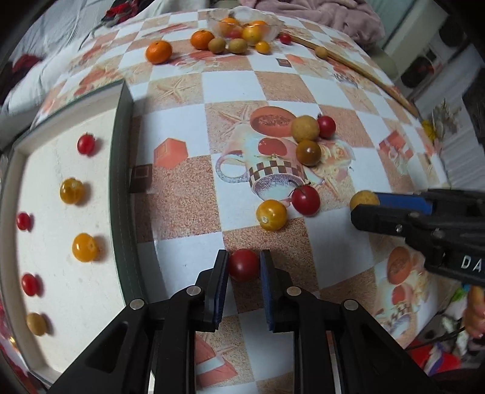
What's the grasp width for the yellow tomato at (270, 212)? Answer in cm. No need to be exact. Tell me briefly.
Probably around 2 cm.
Let me know the depth of the red cherry tomato at (243, 262). Answer in cm. No need to be exact. Tell me briefly.
11 cm.
What is the distance between the camera and the yellow tomato at (270, 212)? Answer in cm. No need to be exact. Tell me briefly.
Somewhere near 12 cm.
